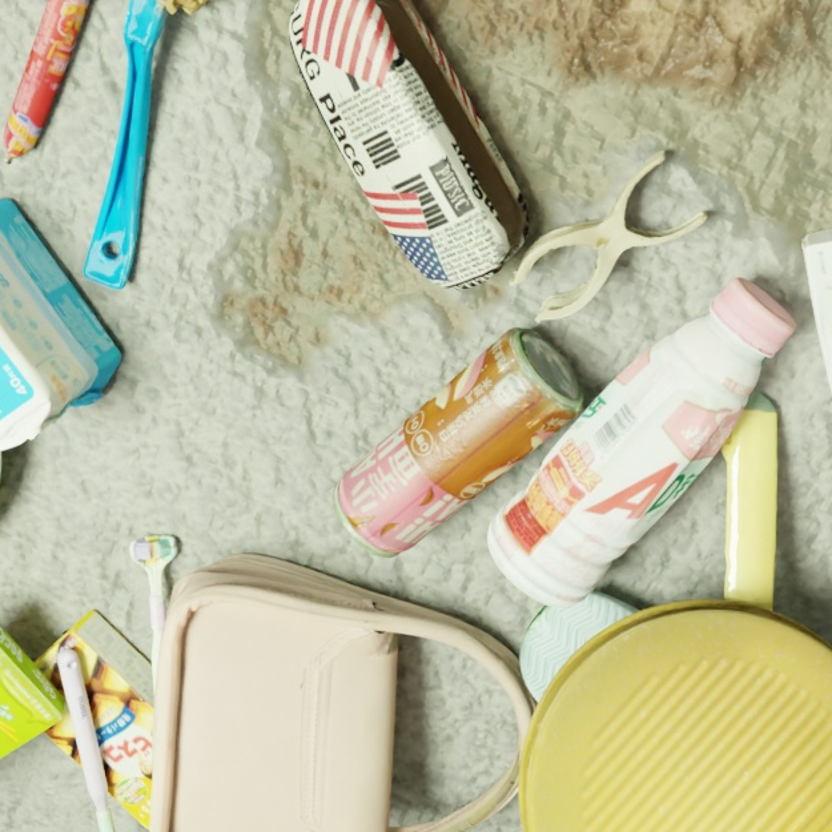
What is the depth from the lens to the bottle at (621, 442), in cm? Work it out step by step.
Opposite edges: (769, 295), (513, 585)
Physical size parallel to the image plane ≈ 20.3 cm
Size in pixels = √((769 − 513)² + (585 − 295)²) = 387 px
Focal length ≈ 1220 px
Distance from the camera = focal length × physical size / size in pixels = 1220 × 20.3 / 387 = 64.0 cm
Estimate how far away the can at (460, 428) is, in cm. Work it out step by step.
Opposite edges: (354, 536), (565, 354)
Physical size parallel to the image plane ≈ 15.2 cm
Size in pixels = √((565 − 354)² + (536 − 354)²) = 279 px
Distance from the camera = focal length × physical size / size in pixels = 1220 × 15.2 / 279 = 66.5 cm
